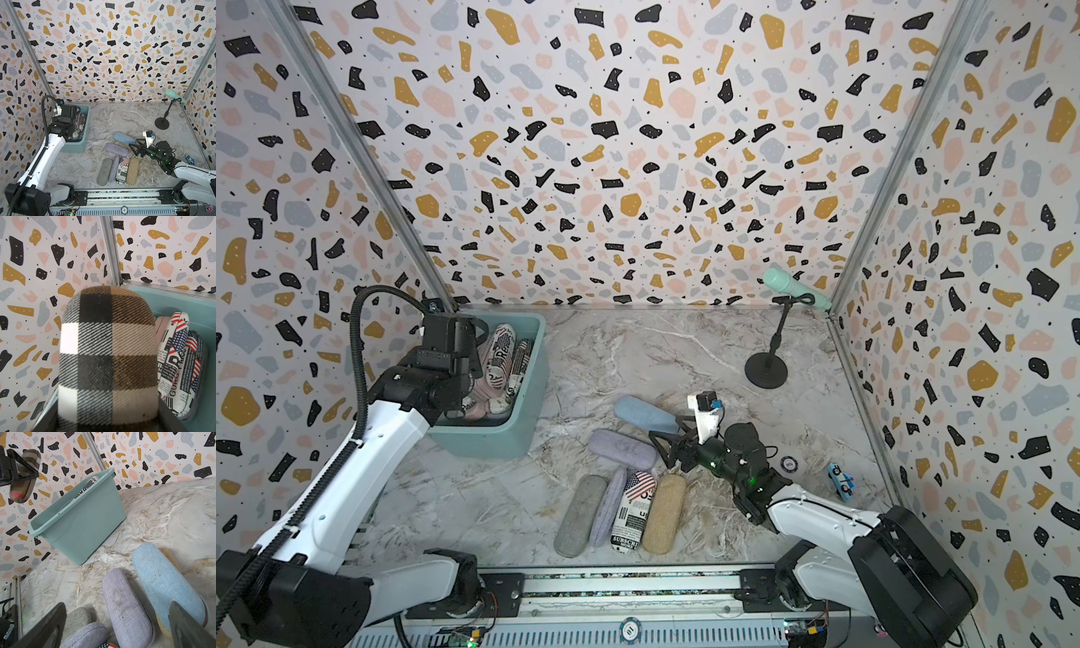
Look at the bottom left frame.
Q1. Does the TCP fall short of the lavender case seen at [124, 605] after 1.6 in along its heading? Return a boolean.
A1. true

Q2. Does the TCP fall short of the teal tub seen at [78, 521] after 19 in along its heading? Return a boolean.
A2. false

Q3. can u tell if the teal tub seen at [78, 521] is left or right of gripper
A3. left

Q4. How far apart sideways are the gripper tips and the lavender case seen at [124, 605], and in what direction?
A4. 0.011 m to the right

